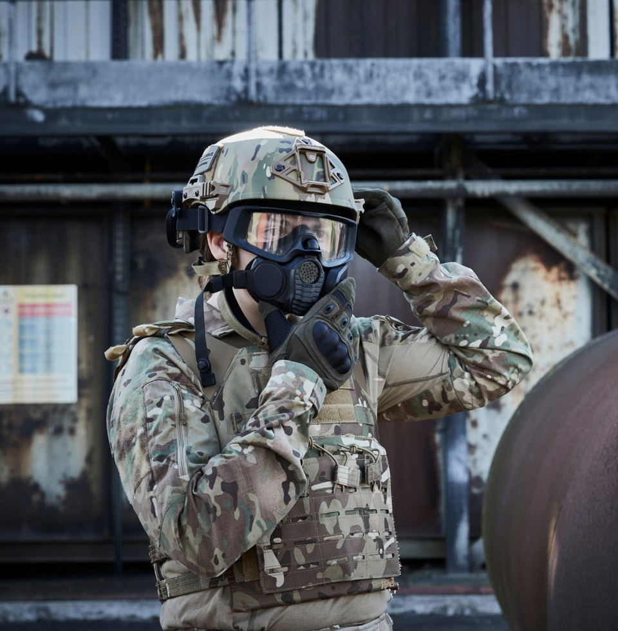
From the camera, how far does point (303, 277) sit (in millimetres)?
1724

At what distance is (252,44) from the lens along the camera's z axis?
4891 millimetres

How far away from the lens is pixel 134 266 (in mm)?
5742

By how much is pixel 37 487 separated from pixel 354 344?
172 inches

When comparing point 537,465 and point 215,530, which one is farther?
point 537,465

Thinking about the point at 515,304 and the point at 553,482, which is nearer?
the point at 553,482

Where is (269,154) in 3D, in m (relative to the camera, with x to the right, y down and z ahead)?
(-0.09, -0.38, 1.85)

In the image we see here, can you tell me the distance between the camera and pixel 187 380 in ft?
5.66

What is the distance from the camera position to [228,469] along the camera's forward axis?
148 cm

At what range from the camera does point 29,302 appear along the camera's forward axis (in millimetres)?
5656

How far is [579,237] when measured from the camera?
5.79 meters

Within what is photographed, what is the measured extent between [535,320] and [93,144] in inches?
132

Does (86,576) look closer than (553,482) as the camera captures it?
No

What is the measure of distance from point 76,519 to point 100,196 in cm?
230

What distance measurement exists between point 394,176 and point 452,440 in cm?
193

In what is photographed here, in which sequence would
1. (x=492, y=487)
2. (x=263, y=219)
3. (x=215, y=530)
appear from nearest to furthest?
1. (x=215, y=530)
2. (x=263, y=219)
3. (x=492, y=487)

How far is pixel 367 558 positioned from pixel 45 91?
161 inches

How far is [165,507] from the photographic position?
4.85 ft

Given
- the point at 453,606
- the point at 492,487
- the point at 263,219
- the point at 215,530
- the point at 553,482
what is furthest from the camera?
the point at 453,606

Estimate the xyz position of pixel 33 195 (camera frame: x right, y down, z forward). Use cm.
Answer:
(-185, -81, 523)

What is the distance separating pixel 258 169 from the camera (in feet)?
5.96

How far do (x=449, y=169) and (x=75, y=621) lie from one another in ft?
12.7

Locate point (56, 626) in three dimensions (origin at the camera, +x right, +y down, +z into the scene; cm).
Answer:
(-151, 186, 466)
